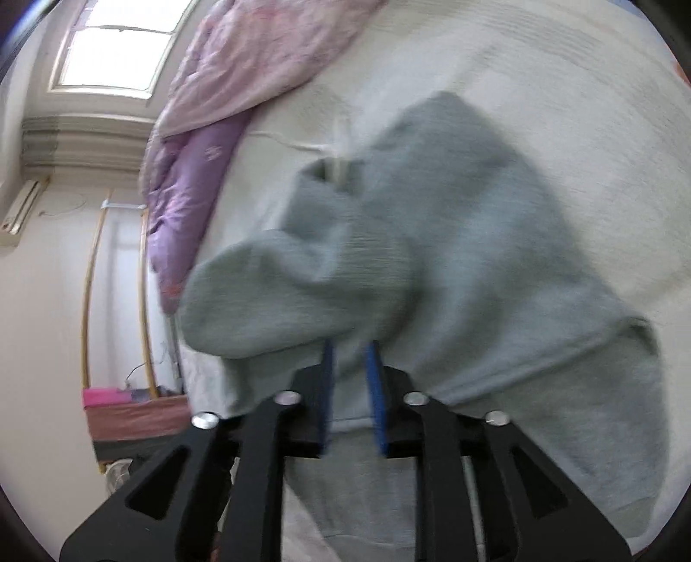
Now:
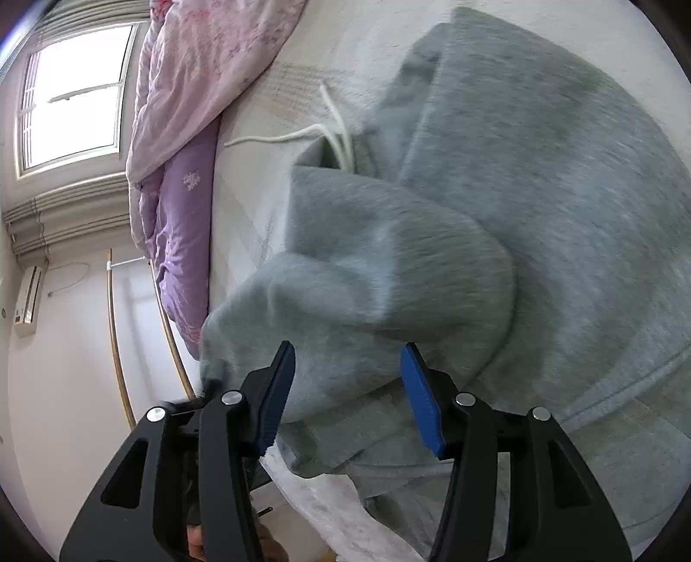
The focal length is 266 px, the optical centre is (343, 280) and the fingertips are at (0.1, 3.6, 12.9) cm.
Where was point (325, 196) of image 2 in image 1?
[312, 198]
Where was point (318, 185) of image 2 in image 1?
[310, 189]
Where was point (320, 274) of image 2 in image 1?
[294, 247]
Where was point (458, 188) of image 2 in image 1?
[394, 215]
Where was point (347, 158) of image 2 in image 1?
[341, 177]
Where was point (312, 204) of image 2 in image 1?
[302, 201]
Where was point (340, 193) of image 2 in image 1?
[322, 199]
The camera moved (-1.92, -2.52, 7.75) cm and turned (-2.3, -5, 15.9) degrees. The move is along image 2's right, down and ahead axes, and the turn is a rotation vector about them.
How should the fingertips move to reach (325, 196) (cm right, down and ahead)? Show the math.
In image 1: (312, 198)
Lens distortion: too large to triangulate
Depth by eye ≈ 14.5 cm
Right of the camera = (x - centre x) * depth / focal length = (325 - 343) * 14.5 / 266 = -1.0 cm
Down from the camera = (y - centre y) * depth / focal length = (196 - 280) * 14.5 / 266 = -4.6 cm
From the fingertips = (right, down, depth) - fingertips = (-1.0, -4.6, 14.5) - (0.1, 3.6, 12.9) = (-1.1, -8.2, 1.6) cm
Is that point where the fingertips would close? no
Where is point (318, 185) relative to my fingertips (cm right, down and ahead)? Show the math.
In image 1: (310, 189)
Lens distortion: too large to triangulate
Depth by eye ≈ 14.7 cm
Right of the camera ≈ -1.5 cm
Down from the camera ≈ -5.5 cm
From the fingertips = (right, down, depth) - fingertips = (-1.5, -5.5, 14.7) - (0.1, 3.6, 12.9) = (-1.6, -9.1, 1.8) cm
Is that point where the fingertips would close? no
